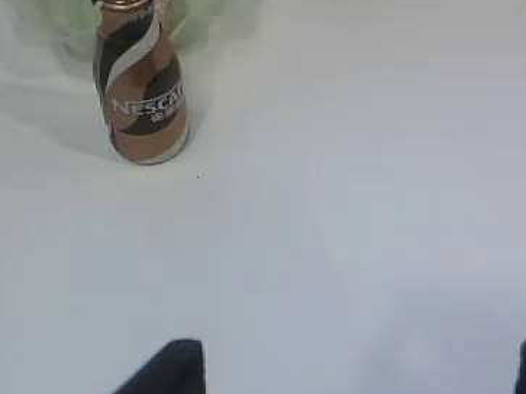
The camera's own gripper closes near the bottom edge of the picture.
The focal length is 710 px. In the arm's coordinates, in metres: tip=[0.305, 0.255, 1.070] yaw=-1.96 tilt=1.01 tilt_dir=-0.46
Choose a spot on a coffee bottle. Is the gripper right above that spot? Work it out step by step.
Coffee bottle: pixel (136, 68)
Spot straight below the gripper: below the picture
Error right in the picture ~ -0.116 m
Error up in the picture ~ 0.292 m
Picture right, in the arm's axes = (cos(yaw), sin(yaw)) = (cos(-1.96), sin(-1.96)) = (-0.379, -0.925)
Picture up, in the arm's axes = (-sin(yaw), cos(yaw)) = (0.925, -0.379)
Move = error right * picture right + error up * picture up = -0.116 * (-0.379, -0.925) + 0.292 * (0.925, -0.379) = (0.314, -0.003) m
Target = tip + move = (0.305, 0.255) + (0.314, -0.003) = (0.619, 0.252) m
Distance to move = sqrt(0.314**2 + (-0.003)**2) = 0.314 m
Lined up (within 0.02 m)? 0.314 >= 0.02, so no
